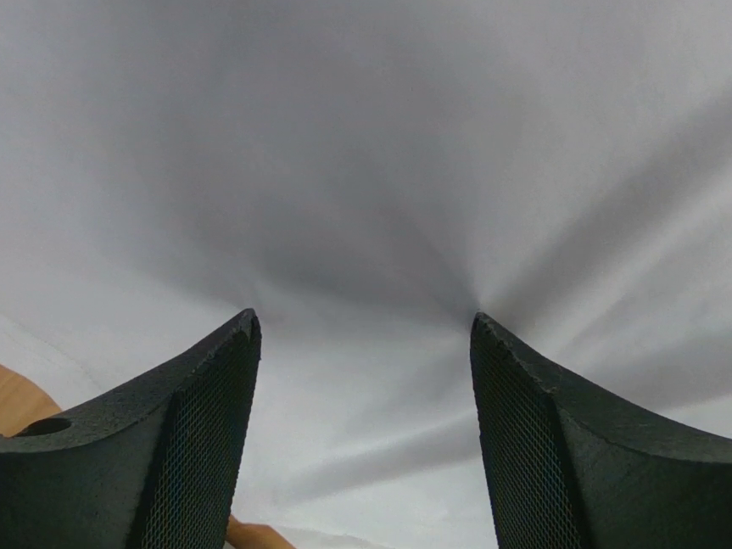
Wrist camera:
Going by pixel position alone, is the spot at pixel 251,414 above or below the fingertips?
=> below
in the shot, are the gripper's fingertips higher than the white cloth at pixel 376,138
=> no
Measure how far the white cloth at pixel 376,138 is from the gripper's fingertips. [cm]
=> 5.4cm
